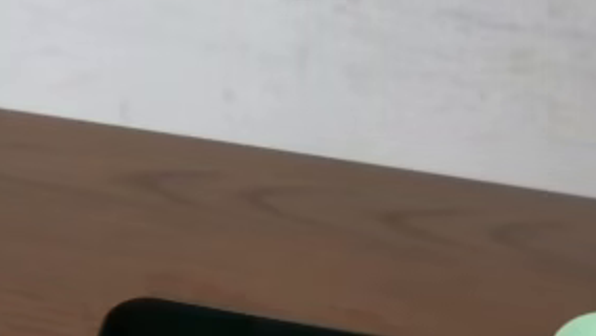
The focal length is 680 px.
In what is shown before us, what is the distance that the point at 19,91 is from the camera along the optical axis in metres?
0.546

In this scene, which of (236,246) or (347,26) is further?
(347,26)

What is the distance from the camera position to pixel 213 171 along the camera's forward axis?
546 millimetres

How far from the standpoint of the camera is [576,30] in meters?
0.592

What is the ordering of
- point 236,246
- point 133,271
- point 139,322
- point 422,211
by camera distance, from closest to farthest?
1. point 139,322
2. point 133,271
3. point 236,246
4. point 422,211

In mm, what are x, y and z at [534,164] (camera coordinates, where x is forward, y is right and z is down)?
(643, 209, -1)

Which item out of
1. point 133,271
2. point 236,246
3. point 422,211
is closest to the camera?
point 133,271

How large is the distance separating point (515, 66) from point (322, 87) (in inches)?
6.29

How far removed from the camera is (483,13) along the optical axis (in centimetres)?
57.3

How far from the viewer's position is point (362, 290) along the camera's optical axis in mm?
436

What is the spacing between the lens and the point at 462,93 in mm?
601

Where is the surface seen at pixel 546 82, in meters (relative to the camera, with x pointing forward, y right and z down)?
(0.609, 0.205, -0.069)

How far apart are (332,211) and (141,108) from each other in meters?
0.182

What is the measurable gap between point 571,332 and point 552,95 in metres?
0.289

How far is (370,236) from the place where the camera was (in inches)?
19.87

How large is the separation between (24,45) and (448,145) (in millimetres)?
366

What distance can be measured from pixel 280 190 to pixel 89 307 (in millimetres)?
212

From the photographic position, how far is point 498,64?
1.949ft

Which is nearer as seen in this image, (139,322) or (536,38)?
(139,322)

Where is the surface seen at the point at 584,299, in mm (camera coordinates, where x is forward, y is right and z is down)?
(491, 197, 92)

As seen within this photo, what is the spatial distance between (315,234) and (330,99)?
0.465 feet

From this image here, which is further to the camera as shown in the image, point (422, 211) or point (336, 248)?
point (422, 211)

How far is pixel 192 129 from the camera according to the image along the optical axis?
0.581 metres
